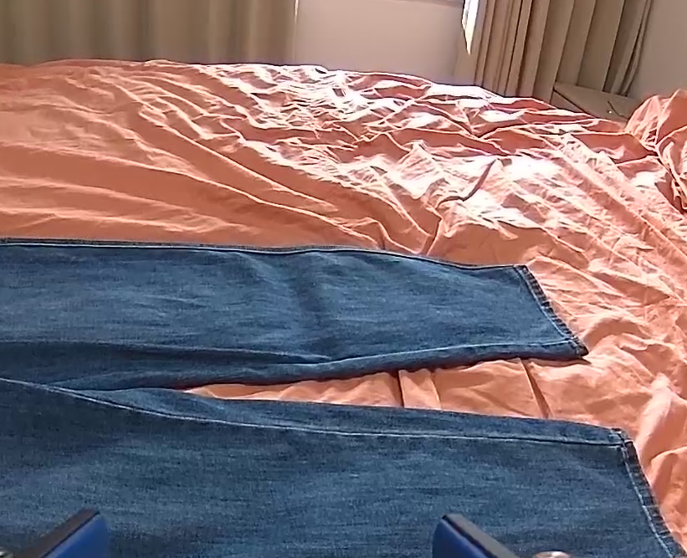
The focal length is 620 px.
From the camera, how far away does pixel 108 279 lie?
1.994 ft

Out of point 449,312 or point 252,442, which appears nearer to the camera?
point 252,442

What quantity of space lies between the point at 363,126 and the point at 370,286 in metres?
0.481

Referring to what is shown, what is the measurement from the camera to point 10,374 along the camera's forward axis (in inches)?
18.61

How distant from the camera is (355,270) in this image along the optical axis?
26.68 inches

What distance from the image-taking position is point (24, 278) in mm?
591

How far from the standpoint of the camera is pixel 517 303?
0.673 meters

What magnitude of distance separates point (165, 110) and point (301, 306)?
58.1 centimetres

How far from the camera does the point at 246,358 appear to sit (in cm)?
53.3

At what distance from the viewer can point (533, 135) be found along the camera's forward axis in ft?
3.713

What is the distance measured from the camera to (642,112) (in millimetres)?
1397

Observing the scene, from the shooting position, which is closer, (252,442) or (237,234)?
(252,442)

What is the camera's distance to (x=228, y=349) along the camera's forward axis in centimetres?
53.6

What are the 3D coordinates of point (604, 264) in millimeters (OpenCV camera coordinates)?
(339, -27, 775)

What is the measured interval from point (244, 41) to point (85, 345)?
1.515m

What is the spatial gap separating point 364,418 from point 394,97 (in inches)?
36.28

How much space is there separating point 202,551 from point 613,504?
313mm

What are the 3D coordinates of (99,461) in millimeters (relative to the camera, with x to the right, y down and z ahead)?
(-171, 127, 410)

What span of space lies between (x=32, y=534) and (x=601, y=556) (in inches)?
15.40

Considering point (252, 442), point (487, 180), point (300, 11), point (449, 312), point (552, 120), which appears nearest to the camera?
point (252, 442)

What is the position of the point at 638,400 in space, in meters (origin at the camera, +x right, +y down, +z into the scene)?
(0.292, 0.109, 0.567)

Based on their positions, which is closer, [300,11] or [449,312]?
[449,312]

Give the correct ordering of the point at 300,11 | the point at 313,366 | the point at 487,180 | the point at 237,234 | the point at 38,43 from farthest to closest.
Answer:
the point at 300,11, the point at 38,43, the point at 487,180, the point at 237,234, the point at 313,366
